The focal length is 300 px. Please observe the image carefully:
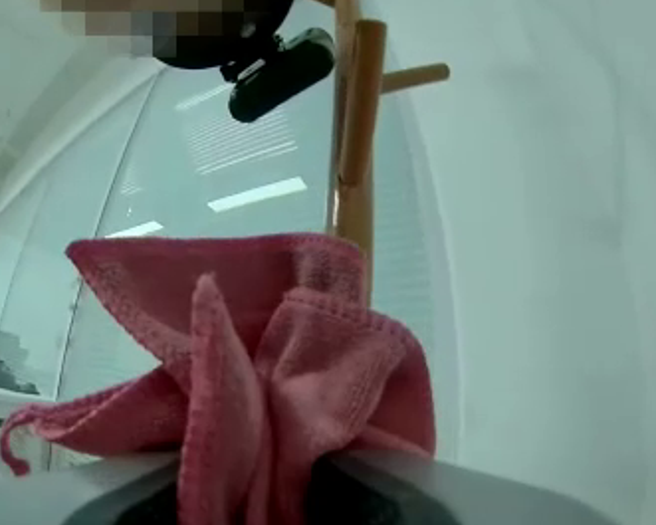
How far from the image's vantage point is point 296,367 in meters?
0.089

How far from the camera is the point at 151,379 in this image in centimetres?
7.4

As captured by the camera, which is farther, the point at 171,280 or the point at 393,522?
the point at 171,280

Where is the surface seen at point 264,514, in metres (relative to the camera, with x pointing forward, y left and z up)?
(0.073, 0.016, -0.078)

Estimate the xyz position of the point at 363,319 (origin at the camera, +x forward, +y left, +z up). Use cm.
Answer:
(9.2, -1.1, -1.8)

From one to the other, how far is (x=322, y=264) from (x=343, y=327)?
2.2 cm

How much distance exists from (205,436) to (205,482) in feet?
0.042

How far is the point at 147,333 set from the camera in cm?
7.9

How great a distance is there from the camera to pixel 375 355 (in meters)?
0.090

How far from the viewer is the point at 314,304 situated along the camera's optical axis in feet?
0.299

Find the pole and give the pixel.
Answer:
(353, 141)

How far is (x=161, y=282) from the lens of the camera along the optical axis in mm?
87

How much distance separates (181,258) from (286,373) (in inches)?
2.00

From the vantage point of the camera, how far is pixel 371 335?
92 millimetres

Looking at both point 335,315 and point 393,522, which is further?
point 335,315

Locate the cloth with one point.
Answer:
(244,399)

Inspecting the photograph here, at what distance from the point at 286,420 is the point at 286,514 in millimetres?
32

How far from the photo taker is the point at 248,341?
0.094 metres
